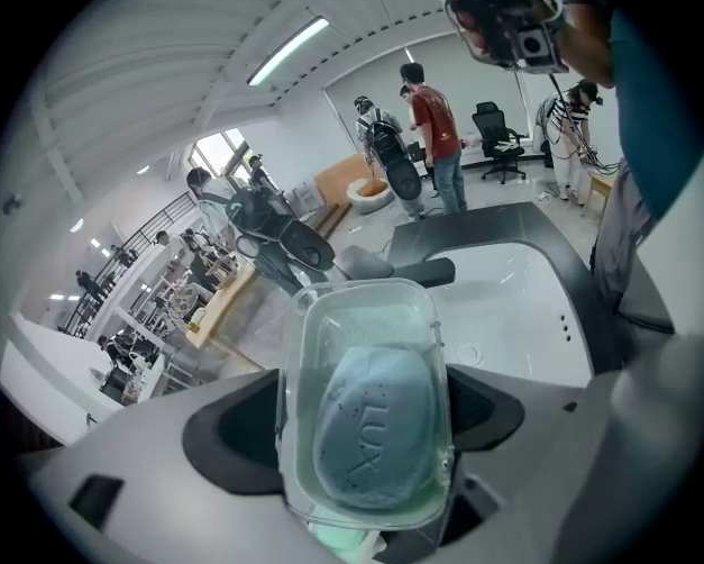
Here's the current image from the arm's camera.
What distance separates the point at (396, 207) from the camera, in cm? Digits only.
259
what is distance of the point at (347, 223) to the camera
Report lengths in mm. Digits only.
3017
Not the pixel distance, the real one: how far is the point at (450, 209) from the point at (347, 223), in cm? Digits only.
189
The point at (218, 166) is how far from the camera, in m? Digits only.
4.05
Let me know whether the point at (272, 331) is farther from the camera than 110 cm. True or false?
True
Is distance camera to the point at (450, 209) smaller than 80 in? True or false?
True
